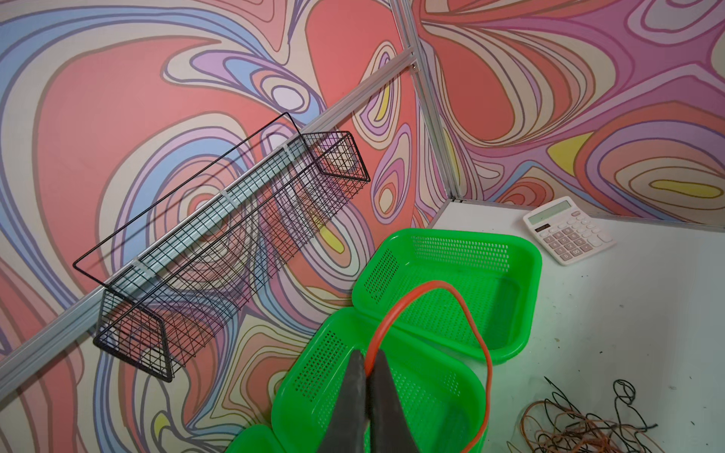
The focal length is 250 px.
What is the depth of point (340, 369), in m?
0.606
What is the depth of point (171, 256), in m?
0.384
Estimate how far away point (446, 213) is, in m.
0.851
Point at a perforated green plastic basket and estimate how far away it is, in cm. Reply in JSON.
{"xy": [489, 265], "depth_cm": 60.4}
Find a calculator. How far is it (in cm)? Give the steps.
Pixel: (567, 231)
Edge pixels: (547, 250), (586, 214)
Span in the image = √((586 − 547)² + (250 − 214)²) = 53 px
True span ≈ 12.6 cm
Distance = focal length × true span ÷ span in the image = 250 × 12.6 ÷ 53 = 59.4 cm
